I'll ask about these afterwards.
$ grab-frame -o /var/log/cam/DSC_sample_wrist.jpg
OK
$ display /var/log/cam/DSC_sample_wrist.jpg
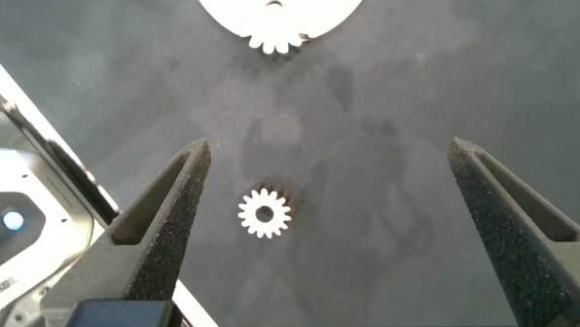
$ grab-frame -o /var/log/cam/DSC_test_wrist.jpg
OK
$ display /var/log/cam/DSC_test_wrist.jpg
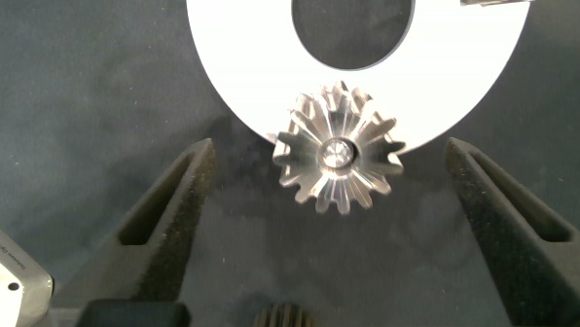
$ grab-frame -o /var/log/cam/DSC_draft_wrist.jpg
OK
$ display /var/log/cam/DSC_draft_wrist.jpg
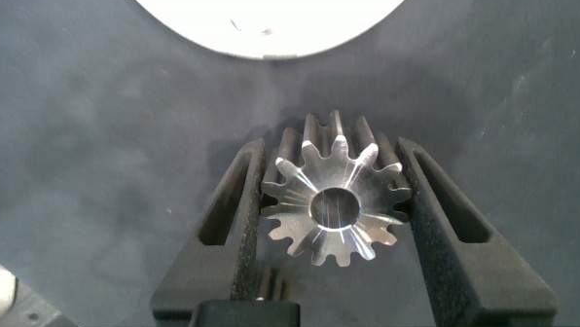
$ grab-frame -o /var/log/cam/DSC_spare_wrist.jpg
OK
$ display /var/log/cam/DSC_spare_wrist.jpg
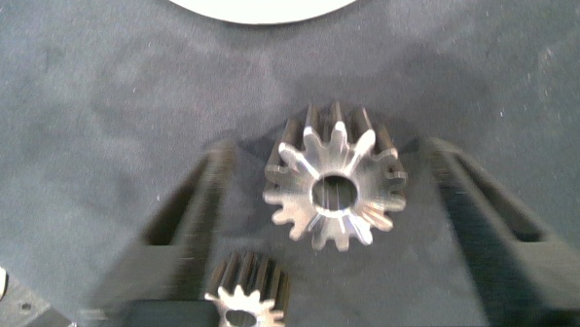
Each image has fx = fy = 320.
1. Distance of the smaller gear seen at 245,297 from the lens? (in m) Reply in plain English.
It's 0.142 metres away.
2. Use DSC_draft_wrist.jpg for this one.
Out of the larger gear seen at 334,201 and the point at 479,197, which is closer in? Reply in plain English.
Pretty sure it's the larger gear seen at 334,201.
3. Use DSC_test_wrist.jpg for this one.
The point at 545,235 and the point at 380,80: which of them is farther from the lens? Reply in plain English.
The point at 380,80 sits farther back.
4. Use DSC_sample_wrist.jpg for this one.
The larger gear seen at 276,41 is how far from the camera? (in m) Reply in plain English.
The depth is 0.235 metres.
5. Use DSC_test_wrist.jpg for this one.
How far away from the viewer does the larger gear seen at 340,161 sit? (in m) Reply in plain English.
About 0.110 metres from the camera.
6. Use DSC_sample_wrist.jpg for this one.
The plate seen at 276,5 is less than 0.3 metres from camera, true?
Yep
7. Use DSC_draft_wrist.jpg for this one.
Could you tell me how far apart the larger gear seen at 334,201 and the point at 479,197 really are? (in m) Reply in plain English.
Roughly 0.084 metres in a straight line.
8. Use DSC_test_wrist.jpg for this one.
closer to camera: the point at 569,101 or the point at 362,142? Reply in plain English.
The nearer one is the point at 362,142.
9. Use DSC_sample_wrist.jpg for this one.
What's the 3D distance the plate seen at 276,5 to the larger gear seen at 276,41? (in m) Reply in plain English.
That's roughly 0.025 metres.
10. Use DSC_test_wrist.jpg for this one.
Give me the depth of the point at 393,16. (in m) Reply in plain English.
0.132 metres from the camera.
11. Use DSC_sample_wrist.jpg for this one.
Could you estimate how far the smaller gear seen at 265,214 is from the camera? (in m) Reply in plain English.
Approximately 0.257 metres.
